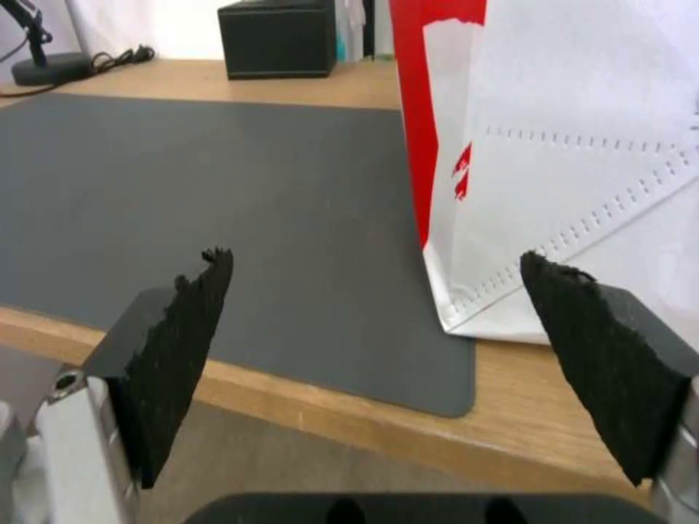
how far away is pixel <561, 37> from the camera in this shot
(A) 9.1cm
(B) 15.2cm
B
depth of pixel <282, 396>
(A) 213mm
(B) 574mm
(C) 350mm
A
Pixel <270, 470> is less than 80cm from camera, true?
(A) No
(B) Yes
A
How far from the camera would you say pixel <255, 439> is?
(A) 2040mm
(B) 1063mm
B
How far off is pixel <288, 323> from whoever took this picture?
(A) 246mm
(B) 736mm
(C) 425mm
A
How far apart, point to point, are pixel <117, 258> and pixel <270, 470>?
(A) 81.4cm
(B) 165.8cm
A
